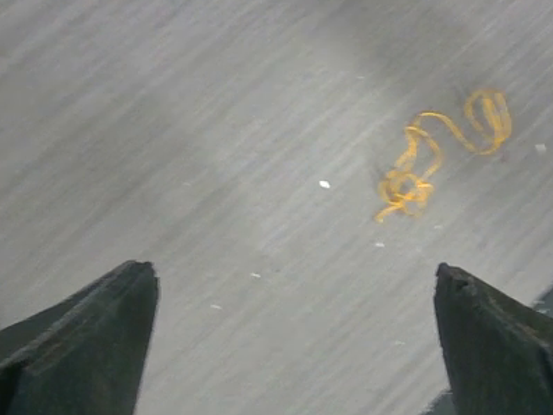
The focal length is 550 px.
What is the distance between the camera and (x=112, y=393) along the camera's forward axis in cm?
11.5

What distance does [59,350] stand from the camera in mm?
90

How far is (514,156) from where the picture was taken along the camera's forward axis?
42.4 centimetres

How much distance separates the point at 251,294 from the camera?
38.3 cm

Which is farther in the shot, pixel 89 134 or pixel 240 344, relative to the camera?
pixel 240 344

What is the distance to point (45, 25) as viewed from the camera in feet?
1.128

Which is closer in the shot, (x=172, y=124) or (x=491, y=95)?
(x=172, y=124)

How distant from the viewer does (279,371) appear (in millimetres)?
391

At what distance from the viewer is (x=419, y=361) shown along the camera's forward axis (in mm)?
415

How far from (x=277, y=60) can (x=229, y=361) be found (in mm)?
211

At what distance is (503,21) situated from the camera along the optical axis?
0.415 meters

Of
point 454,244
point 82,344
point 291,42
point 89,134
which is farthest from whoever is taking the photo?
point 454,244

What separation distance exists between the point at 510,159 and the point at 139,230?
286mm

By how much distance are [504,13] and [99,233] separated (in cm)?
34.1

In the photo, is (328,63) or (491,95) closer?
(328,63)

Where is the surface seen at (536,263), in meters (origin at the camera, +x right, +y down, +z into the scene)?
(0.213, 0.046, 0.434)

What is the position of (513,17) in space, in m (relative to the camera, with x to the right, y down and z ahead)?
(0.186, -0.149, 0.417)

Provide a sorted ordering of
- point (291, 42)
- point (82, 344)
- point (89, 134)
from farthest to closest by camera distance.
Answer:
point (291, 42)
point (89, 134)
point (82, 344)

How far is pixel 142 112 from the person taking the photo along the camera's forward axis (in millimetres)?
360

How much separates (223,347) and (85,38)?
0.728 ft

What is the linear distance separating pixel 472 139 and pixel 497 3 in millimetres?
108

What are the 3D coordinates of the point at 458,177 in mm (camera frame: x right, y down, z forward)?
(141, -23, 414)

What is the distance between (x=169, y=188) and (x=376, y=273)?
0.531ft
